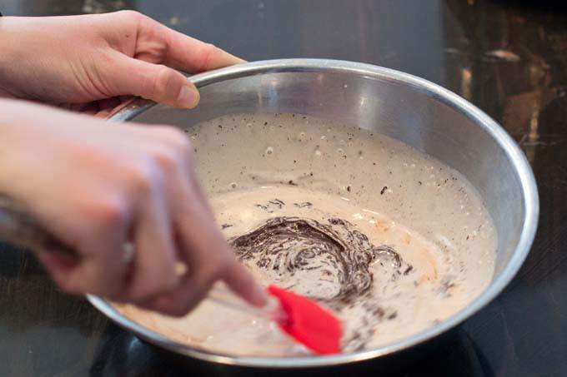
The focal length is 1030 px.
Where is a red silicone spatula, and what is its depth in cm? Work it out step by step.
Position in the image: (293, 317)
Opposite edges: (213, 287), (340, 337)
Apparent size = √((340 - 213)² + (337 - 287)²) = 136 px
Real size ≈ 7.5 cm
Depth = focal length × real size / apparent size = 1030 × 7.5 / 136 = 56.8 cm
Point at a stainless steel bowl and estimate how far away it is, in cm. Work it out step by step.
Position in the image: (392, 119)
Opposite edges: (115, 116), (535, 189)
Apparent size = √((535 - 115)² + (189 - 116)²) = 426 px
Real size ≈ 28.9 cm
Depth = focal length × real size / apparent size = 1030 × 28.9 / 426 = 69.9 cm
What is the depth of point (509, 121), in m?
0.809
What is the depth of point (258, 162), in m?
0.744
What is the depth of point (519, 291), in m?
0.670
